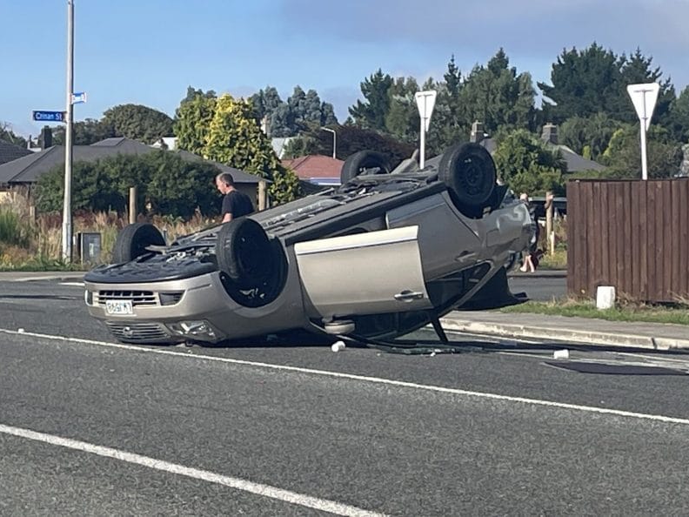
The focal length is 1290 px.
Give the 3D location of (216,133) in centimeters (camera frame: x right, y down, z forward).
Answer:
(-639, -622, 6408)

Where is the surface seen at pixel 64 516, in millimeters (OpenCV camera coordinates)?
(-1359, 1253, 6255)

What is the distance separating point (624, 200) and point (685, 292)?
5.53ft

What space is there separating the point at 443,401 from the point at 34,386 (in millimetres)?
3246

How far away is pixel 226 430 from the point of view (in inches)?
332

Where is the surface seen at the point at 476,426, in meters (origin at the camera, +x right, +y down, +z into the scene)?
(0.90, 1.14, 8.74)

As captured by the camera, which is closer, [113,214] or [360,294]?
[360,294]

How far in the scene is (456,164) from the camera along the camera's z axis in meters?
12.8

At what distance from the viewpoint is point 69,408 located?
9179 millimetres

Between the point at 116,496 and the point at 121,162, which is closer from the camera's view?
the point at 116,496

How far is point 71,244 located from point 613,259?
16.5 m

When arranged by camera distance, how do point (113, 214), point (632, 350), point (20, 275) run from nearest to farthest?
point (632, 350) → point (20, 275) → point (113, 214)

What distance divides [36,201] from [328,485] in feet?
133

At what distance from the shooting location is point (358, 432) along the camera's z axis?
8.46m

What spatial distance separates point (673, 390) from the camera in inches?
421

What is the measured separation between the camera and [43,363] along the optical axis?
11572mm

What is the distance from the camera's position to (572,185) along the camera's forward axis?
1947 centimetres

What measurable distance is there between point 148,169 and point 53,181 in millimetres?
3827

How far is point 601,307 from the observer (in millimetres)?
18456

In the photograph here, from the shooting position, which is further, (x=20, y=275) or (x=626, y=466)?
(x=20, y=275)

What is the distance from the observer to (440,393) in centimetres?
1011

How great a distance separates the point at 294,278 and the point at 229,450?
15.2 feet

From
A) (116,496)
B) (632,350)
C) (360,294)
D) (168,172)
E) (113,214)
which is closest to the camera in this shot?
(116,496)
